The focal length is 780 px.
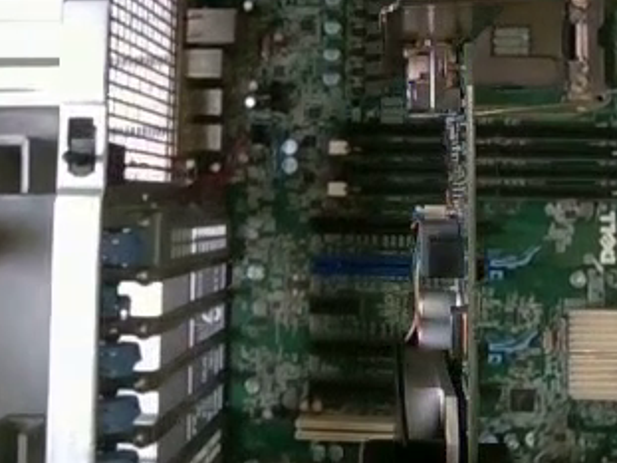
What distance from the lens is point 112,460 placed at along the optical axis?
29.8 cm

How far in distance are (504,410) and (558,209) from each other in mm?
105

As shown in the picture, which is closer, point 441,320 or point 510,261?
point 441,320

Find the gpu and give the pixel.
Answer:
(443,295)

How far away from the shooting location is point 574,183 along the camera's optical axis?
1.262ft

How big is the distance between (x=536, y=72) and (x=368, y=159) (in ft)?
0.318

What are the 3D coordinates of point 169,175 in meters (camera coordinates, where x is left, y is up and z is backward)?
(0.063, 0.026, -0.365)

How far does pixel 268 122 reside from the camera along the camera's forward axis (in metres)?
0.409

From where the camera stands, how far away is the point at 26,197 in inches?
17.68

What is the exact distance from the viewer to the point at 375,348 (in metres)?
0.404

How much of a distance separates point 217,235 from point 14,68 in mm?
169

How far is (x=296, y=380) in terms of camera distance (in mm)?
412

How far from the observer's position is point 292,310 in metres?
0.411

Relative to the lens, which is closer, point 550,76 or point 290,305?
point 550,76

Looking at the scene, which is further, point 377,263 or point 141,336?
point 377,263

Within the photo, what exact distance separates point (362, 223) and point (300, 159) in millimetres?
46

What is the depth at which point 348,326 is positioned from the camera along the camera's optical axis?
0.407 metres

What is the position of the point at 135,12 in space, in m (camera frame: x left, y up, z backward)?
(0.068, 0.086, -0.309)
